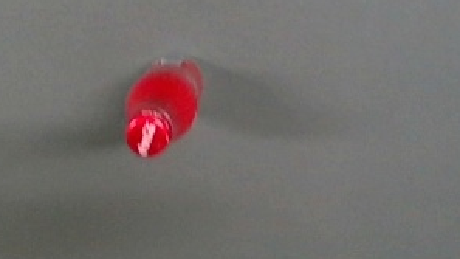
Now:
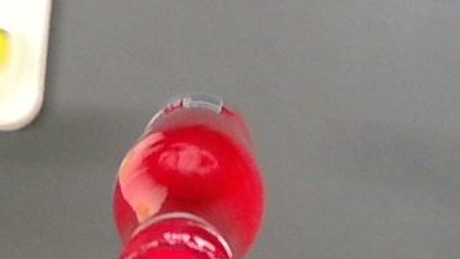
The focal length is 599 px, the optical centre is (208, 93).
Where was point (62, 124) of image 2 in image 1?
out of view
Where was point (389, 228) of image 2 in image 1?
[298, 173]
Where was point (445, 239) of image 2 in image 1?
[357, 178]
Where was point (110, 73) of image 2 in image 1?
out of view
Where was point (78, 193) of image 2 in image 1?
out of view
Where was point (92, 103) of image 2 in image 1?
out of view
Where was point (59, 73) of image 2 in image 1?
out of view
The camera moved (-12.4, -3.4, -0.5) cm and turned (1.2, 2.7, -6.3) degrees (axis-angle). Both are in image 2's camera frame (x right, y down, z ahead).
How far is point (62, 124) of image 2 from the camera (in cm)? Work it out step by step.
Same point in image 1: out of view, so can't triangulate
Depth ≈ 54.4 cm
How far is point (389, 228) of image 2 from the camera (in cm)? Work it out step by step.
Same point in image 1: (298, 173)
Lens distortion: small
Without the rotation = (298, 173) rotated by (-1.2, -2.7, 6.3) degrees = (260, 193)
Parallax in x = 260 − 389 = -129 px
Pixels from centre = 260 − 208 = 52 px
Depth = (focal length × move right − pixels from centre × move ahead) ÷ parallax = (599 × (-12.4) − 52 × (-0.5)) ÷ (-129) = (-7427.6 − (-26)) ÷ (-129) = -7401.6 ÷ (-129) = 57.4 cm
